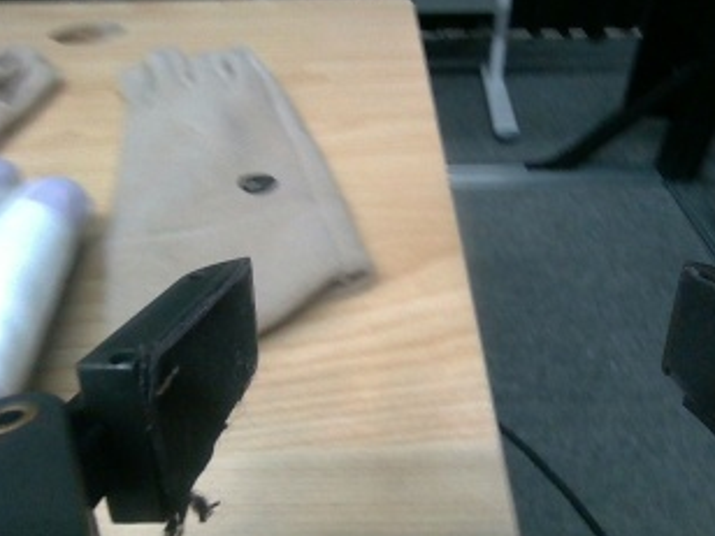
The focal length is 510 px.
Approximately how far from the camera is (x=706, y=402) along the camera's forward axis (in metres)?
0.076

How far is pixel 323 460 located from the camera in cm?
13.1

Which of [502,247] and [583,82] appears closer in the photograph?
[502,247]

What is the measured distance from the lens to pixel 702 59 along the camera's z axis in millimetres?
1151

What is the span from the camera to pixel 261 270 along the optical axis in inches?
6.77

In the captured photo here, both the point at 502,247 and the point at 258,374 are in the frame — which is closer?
the point at 258,374

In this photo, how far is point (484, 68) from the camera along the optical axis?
1.885 meters

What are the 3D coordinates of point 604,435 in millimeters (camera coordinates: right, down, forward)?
(438, 298, 856)

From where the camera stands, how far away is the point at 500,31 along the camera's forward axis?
1.593 meters

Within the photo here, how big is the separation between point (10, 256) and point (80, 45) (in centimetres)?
28.1

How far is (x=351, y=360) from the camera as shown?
15.2 centimetres

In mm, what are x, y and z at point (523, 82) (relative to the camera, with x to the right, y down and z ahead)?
(662, -743, 1949)

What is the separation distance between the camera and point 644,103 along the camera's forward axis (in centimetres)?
129.5

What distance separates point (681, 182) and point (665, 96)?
272mm

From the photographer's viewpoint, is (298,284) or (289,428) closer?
(289,428)

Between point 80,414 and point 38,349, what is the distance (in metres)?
0.103

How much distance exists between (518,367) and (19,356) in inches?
37.13

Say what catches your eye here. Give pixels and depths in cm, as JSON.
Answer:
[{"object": "dark button", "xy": [258, 184], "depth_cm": 20.7}]
